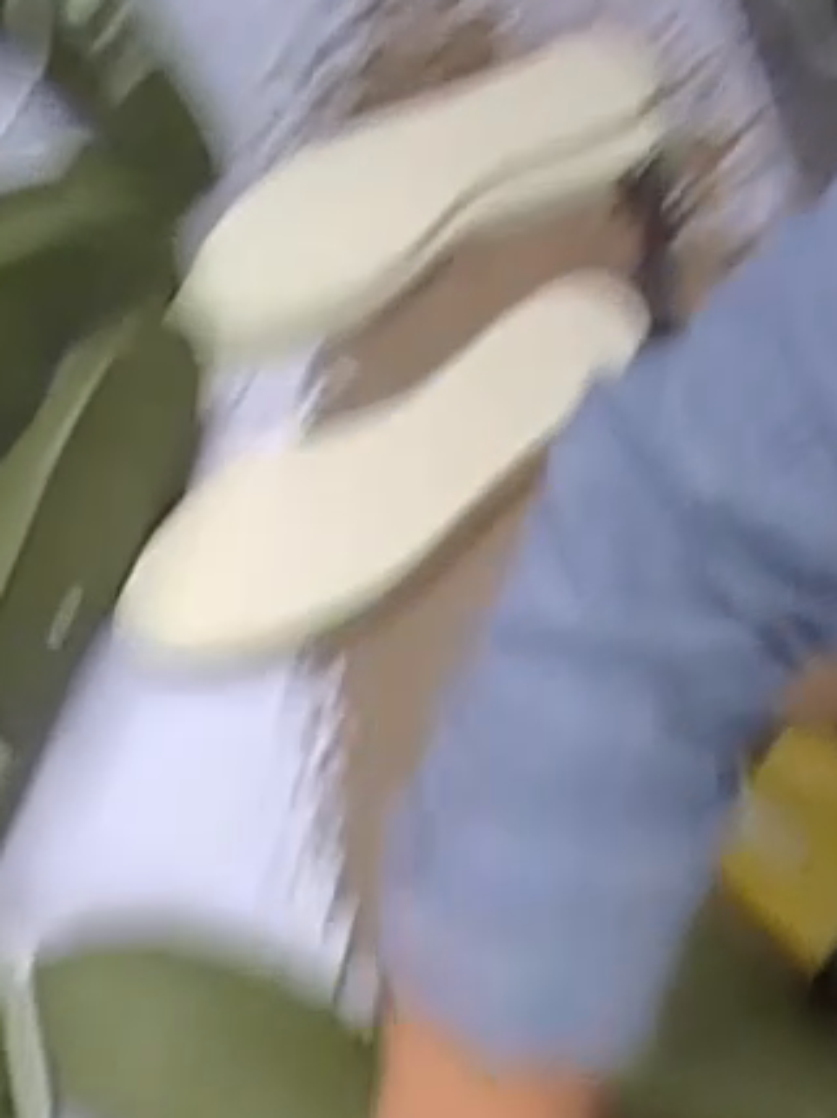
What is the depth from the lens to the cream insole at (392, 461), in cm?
64.3
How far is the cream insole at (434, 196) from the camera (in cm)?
70.1
